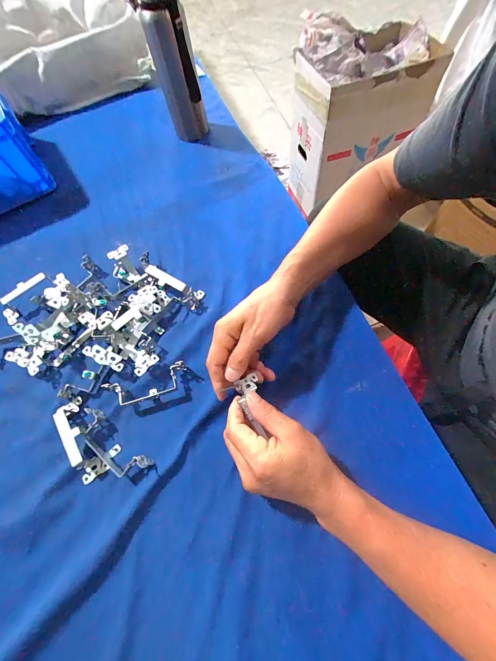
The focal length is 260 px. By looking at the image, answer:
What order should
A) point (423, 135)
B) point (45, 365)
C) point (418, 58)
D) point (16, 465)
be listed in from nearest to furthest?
point (423, 135)
point (16, 465)
point (45, 365)
point (418, 58)

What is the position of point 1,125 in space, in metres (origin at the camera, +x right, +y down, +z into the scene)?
(-0.394, -0.328, 0.421)

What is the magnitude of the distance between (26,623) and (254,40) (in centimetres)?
280.1

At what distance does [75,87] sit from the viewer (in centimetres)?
63.4

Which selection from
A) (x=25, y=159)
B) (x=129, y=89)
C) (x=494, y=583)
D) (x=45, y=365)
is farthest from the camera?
(x=129, y=89)

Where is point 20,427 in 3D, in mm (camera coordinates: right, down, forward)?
(-301, 129, 348)

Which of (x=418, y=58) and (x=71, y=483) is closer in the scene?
(x=71, y=483)

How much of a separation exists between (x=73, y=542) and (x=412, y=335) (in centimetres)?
56.7

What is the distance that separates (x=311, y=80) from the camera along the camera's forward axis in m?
0.815

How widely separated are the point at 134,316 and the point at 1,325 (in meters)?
0.233

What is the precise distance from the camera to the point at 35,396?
1.181 feet

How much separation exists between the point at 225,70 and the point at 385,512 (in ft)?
8.204

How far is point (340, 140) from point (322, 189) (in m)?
0.163

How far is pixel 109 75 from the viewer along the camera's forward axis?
2.004 ft

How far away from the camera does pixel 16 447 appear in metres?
0.339

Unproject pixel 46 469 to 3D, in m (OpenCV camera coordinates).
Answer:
(-0.249, 0.172, 0.325)

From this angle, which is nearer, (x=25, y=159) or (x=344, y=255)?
(x=344, y=255)

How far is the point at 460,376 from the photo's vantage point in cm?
39.7

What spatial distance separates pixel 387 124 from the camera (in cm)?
86.5

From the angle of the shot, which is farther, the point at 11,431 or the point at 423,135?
the point at 11,431

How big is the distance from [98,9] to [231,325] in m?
0.824

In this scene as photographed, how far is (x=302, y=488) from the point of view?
24.2 cm

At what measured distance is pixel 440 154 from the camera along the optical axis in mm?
277
